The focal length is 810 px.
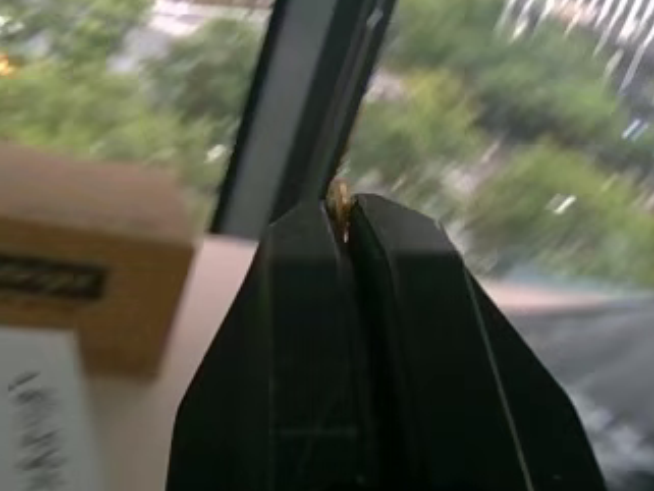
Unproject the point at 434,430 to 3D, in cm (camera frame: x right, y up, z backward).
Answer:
(0.8, -1.4, -6.3)

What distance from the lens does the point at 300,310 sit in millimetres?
72

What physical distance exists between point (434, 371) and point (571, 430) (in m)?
0.011

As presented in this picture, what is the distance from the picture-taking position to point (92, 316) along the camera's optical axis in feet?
1.166

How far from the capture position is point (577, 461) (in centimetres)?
6.4

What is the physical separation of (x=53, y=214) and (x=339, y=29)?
517mm

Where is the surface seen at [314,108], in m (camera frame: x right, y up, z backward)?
(-0.014, 0.143, -0.836)

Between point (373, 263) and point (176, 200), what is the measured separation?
12.65 inches

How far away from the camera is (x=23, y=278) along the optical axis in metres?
0.339

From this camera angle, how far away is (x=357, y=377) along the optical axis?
2.64 inches

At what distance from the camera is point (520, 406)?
6.6 centimetres

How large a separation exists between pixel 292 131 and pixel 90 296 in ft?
1.852

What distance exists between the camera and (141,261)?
0.348 m

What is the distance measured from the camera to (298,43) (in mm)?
877

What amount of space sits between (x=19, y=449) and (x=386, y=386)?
0.428 ft

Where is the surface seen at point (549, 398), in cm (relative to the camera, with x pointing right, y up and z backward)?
(1.8, -1.2, -6.8)

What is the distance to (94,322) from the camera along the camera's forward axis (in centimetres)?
35.8
